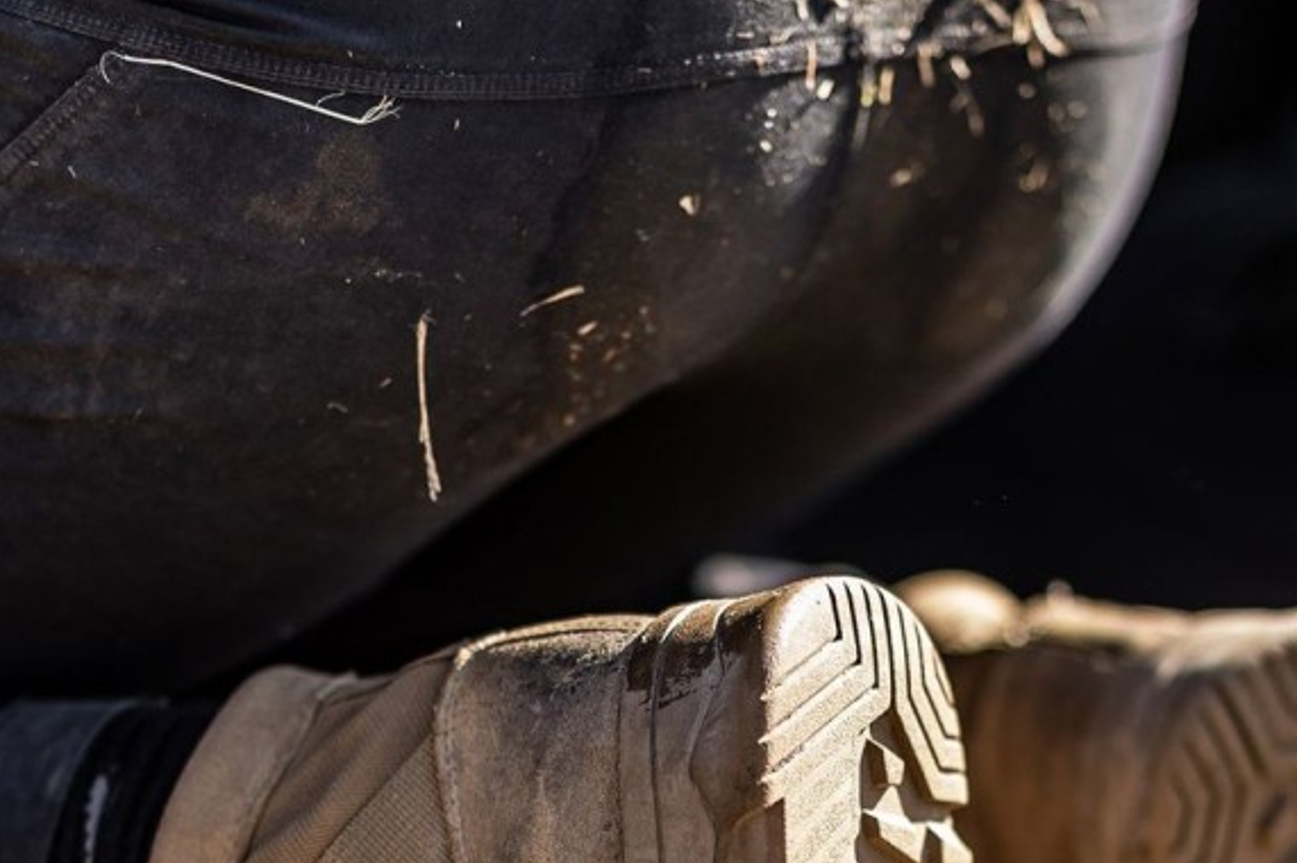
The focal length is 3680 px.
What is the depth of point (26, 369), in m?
0.823
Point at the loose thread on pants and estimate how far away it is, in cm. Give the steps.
Pixel: (271, 94)
Edge pixels: (103, 55), (396, 116)
Apparent size = √((396 - 103)² + (116 - 55)²) = 299 px
Physical size ≈ 6.6 cm
Depth = focal length · physical size / apparent size = 3680 · 6.6 / 299 = 81.2 cm
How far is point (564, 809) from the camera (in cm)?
79.2
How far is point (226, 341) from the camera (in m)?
0.828
